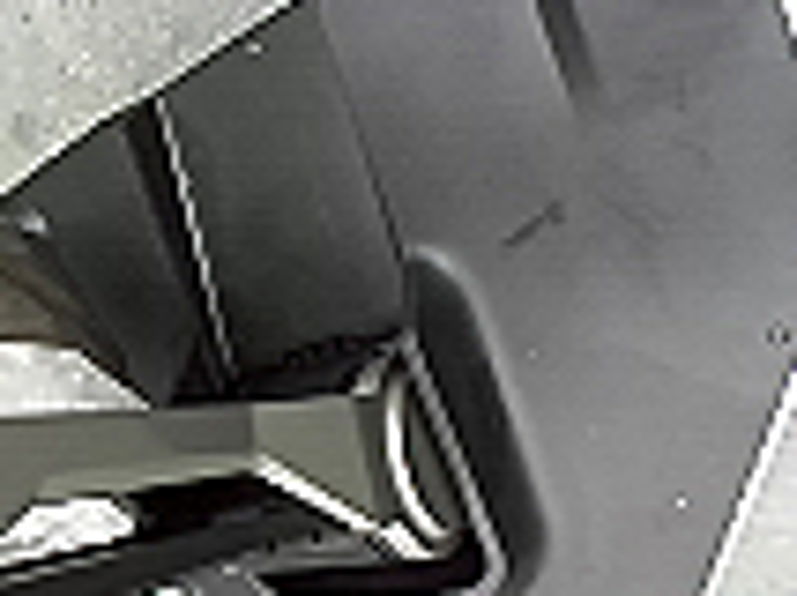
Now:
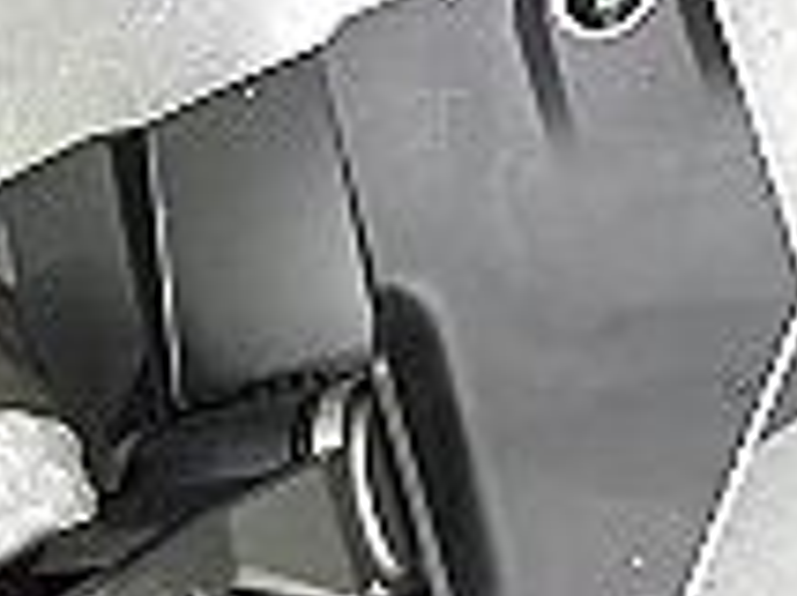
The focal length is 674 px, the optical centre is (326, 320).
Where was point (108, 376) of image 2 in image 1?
[163, 353]
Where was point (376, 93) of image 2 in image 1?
[378, 48]
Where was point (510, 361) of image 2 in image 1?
[542, 321]
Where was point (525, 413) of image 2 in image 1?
[561, 371]
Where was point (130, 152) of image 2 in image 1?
[145, 128]
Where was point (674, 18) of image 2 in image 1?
out of view
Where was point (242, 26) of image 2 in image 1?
out of view
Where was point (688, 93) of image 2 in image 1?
[722, 15]
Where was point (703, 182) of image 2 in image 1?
[741, 117]
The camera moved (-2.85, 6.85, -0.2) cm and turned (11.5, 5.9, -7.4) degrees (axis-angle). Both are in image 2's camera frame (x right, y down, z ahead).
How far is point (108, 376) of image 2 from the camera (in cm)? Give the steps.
Match in image 1: (163, 353)
Lens distortion: small
Without the rotation = (163, 353) rotated by (-11.5, -5.9, 7.4) degrees = (69, 467)
Shift in y = 467 − 376 = 91 px
Pixels from centre = 467 − 320 = 147 px
Depth = (focal length × move down − pixels from centre × move ahead) ÷ shift = (674 × 6.85 − 147 × (-0.2)) ÷ 91 = (4616.9 − (-29.4)) ÷ 91 = 4646.3 ÷ 91 = 51.1 cm
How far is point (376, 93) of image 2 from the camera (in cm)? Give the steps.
Match in image 1: (378, 48)
Lens distortion: small
Without the rotation = (378, 48) rotated by (-11.5, -5.9, 7.4) degrees = (332, 200)
Shift in y = 200 − 93 = 107 px
Pixels from centre = 200 − 320 = -120 px
Depth = (focal length × move down − pixels from centre × move ahead) ÷ shift = (674 × 6.85 − (-120) × (-0.2)) ÷ 107 = (4616.9 − 24) ÷ 107 = 4592.9 ÷ 107 = 42.9 cm
